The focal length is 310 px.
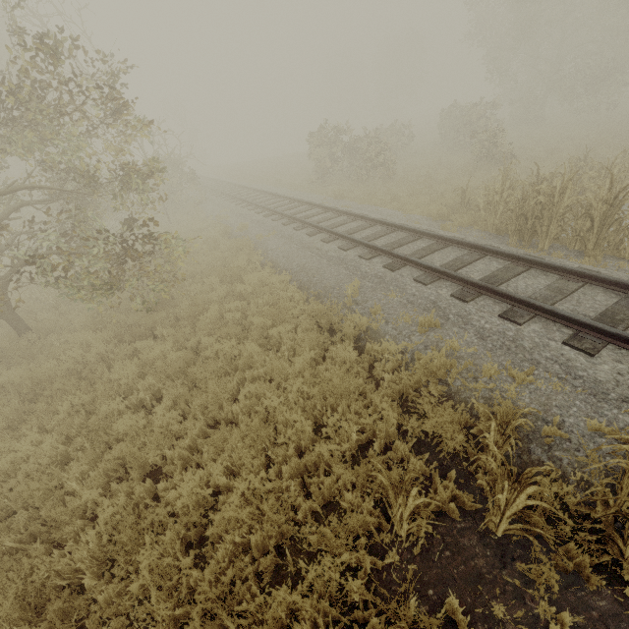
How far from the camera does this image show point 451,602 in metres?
2.97

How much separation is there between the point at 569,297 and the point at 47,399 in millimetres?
10328

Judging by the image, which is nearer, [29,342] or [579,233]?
[579,233]

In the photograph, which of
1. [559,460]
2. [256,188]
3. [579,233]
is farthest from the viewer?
[256,188]

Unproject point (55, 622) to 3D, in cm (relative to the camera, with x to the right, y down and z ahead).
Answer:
(-276, 329, 336)

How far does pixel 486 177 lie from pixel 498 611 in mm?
16491

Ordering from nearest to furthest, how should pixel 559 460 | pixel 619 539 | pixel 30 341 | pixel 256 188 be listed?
pixel 619 539
pixel 559 460
pixel 30 341
pixel 256 188

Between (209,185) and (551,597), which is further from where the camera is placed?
(209,185)

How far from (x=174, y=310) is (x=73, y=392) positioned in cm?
333

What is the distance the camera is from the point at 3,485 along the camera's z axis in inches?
183

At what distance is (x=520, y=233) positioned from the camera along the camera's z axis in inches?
315

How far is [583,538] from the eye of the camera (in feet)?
9.86

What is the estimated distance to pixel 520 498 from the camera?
9.87ft

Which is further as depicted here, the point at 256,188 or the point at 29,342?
the point at 256,188

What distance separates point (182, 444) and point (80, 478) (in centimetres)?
146

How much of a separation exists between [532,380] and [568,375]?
1.64 ft

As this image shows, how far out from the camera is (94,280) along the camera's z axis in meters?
7.04

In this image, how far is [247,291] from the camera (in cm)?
903

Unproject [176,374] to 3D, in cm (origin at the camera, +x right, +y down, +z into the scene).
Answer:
(-281, 123, 641)

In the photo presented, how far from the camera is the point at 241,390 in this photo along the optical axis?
18.3ft

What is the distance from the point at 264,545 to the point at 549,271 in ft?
23.0
